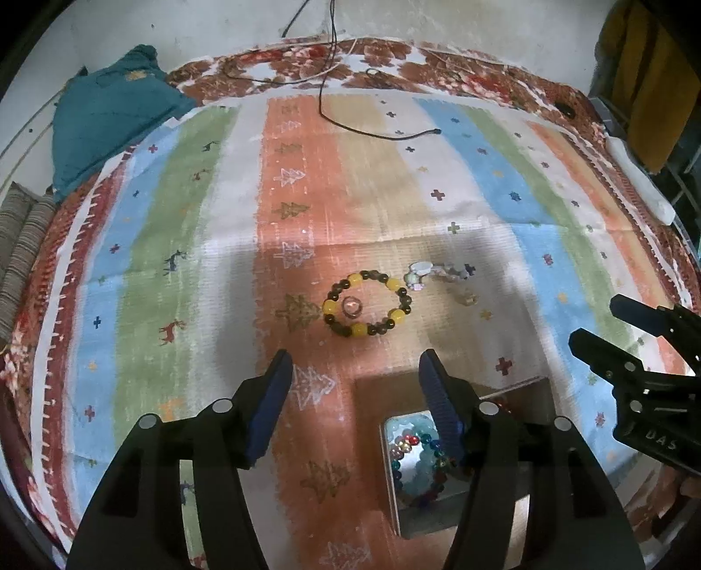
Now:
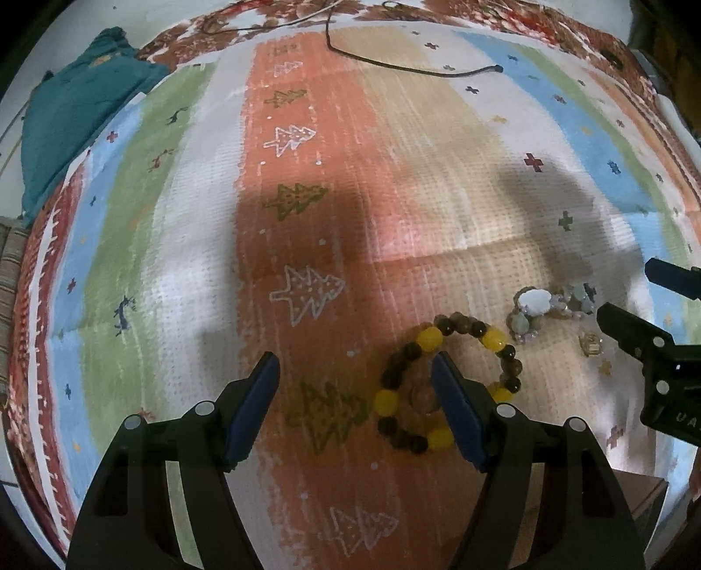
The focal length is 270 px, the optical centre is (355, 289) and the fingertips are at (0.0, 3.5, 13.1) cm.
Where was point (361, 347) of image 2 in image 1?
[319, 280]
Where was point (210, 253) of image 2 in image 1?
[240, 232]
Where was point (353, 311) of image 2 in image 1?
[316, 265]
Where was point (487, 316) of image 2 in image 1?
[391, 274]
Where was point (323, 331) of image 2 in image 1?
[300, 272]
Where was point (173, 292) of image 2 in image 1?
[215, 250]
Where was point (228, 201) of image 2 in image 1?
[252, 207]
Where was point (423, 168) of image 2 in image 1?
[364, 199]
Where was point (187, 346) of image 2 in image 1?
[219, 279]
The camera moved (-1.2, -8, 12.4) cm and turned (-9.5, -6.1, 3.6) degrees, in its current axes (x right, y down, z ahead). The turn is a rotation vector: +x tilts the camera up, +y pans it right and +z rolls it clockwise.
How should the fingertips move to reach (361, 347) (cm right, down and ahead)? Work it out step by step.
Same point in image 1: (319, 280)
Lens distortion: small
With the camera's turn undone = (319, 280) rotated by (9.5, 6.1, -3.6) degrees = (346, 236)
Parallax in y = 236 - 347 = -111 px
Pixels from centre = 236 - 289 = -53 px
Depth = (focal length * move down - pixels from centre * move ahead) / parallax = (270 * (-8) - (-53) * 12.4) / (-111) = (-2160 - (-657.2)) / (-111) = -1502.8 / (-111) = 13.5 cm
Right of the camera = (x - centre x) * depth / focal length = (361 - 355) * 13.5 / 270 = 0.3 cm
Down from the camera = (y - centre y) * depth / focal length = (347 - 289) * 13.5 / 270 = 2.9 cm
From the fingertips = (right, down, depth) - fingertips = (0.3, 2.9, 13.5) - (0.0, 3.5, 13.1) = (0.3, -0.6, 0.4) cm
Would closing now pinch that exact spot? maybe
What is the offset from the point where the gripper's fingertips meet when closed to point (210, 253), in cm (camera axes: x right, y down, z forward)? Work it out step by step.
Same point in image 1: (240, 232)
Lens distortion: large, but it has little effect on this depth
With the camera's turn undone = (240, 232) rotated by (9.5, 6.1, -3.6) degrees = (263, 193)
Parallax in y = 193 - 253 = -60 px
Pixels from centre = 193 - 289 = -96 px
Depth = (focal length * move down - pixels from centre * move ahead) / parallax = (270 * (-8) - (-96) * 12.4) / (-60) = (-2160 - (-1190.4)) / (-60) = -969.6 / (-60) = 16.2 cm
Right of the camera: about -9.7 cm
Down from the camera: about -2.4 cm
From the fingertips = (right, down, depth) - fingertips = (-9.7, -2.4, 16.2) - (0.0, 3.5, 13.1) = (-9.7, -5.9, 3.1) cm
Would closing now pinch that exact spot? no
